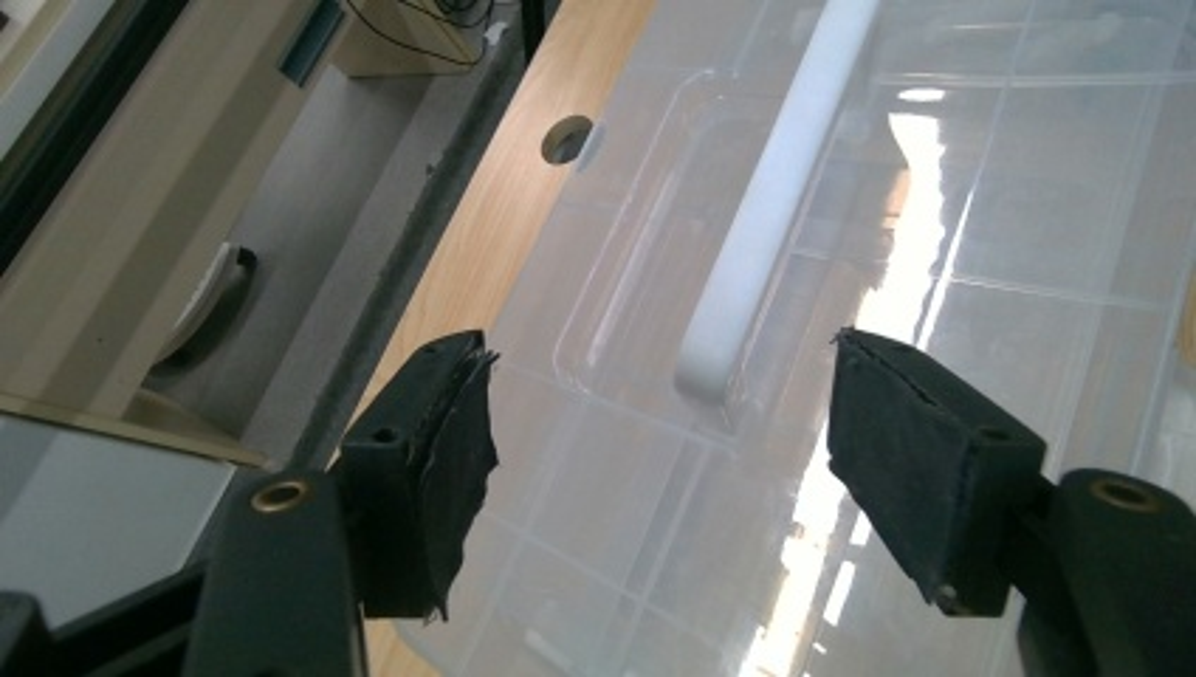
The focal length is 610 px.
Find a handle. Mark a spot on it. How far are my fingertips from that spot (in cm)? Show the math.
Where the fingertips would meet: at (651, 378), depth ≈ 11.4 cm
Handle: at (771, 212), depth ≈ 13.3 cm
Forward = object depth − fingertip depth = 13.3 − 11.4 = 1.9 cm
Right of the fingertips ≈ 2.8 cm
Down from the fingertips ≈ -3.5 cm
Straight-line distance = √(forward² + right² + down²) = √(1.9² + 2.8² + (-3.5)²) = 4.9 cm
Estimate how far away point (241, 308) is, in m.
1.707
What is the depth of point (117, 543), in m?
1.192
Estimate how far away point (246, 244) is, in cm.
183.1
